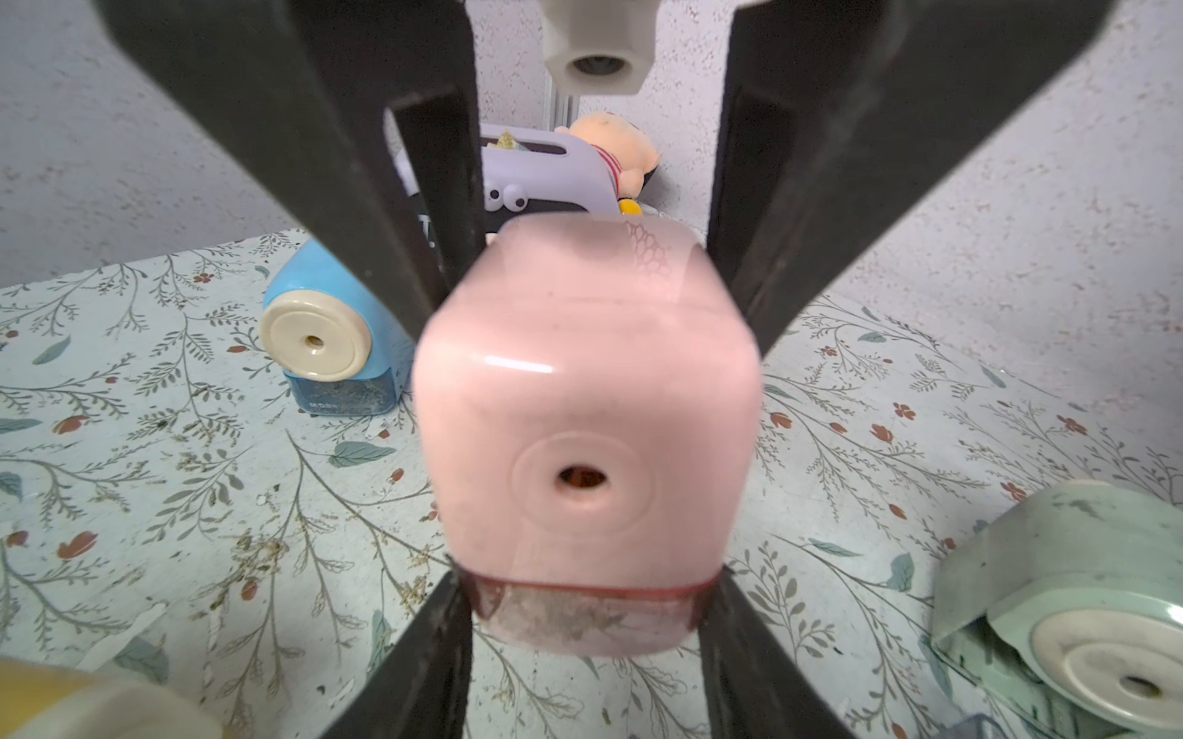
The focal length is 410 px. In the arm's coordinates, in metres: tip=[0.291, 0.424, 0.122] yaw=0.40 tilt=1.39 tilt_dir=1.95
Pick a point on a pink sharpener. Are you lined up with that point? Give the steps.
Pink sharpener: at (586, 417)
Where the gripper would land if lowered straight down: (588, 598)
Offset right in the picture ~ -0.006 m
Offset up in the picture ~ -0.006 m (as if seen from straight overhead; perspective puts the point's pixel above the landing spot)
Picture right, in the arm's axes = (cos(yaw), sin(yaw)) = (cos(0.40), sin(0.40)) = (0.921, 0.389)
Picture up, in the arm's axes = (-sin(yaw), cos(yaw)) = (-0.389, 0.921)
Move = offset right * picture right + offset up * picture up = -0.006 * (0.921, 0.389) + (-0.006) * (-0.389, 0.921) = (-0.003, -0.008) m
Goal = tip + move = (0.291, 0.424) + (-0.003, -0.008) = (0.288, 0.416) m
Length of the move = sqrt((-0.003)**2 + (-0.008)**2) = 0.009 m
Lined up (within 0.02 m)? 0.009 < 0.02, so yes
